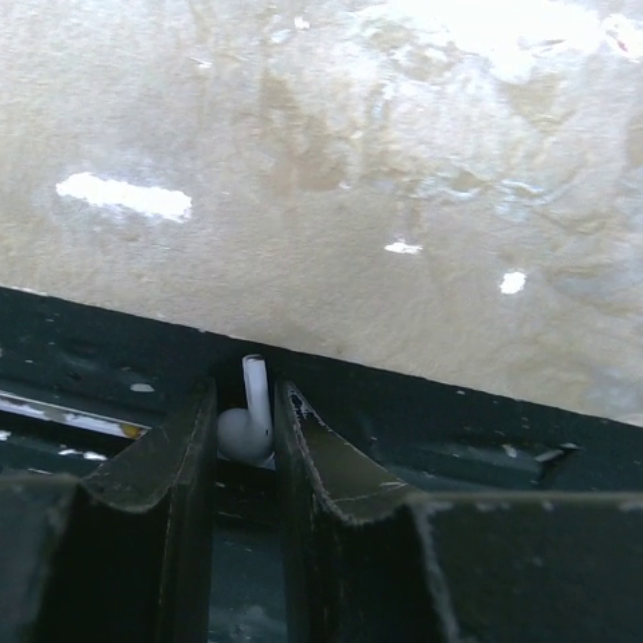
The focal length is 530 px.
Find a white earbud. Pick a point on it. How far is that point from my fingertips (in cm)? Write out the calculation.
Where the fingertips would meet: pixel (248, 393), depth ≈ 14.9 cm
White earbud: pixel (244, 429), depth ≈ 14.0 cm
Ahead = object depth - fingertip depth = 14.0 - 14.9 = -0.9 cm
Right of the fingertips ≈ -0.1 cm
Down from the fingertips ≈ 0.9 cm
Distance = sqrt(ahead^2 + right^2 + down^2) = sqrt((-0.9)^2 + (-0.1)^2 + 0.9^2) = 1.3 cm
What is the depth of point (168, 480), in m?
0.079
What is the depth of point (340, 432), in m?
0.151
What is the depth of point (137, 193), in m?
0.114
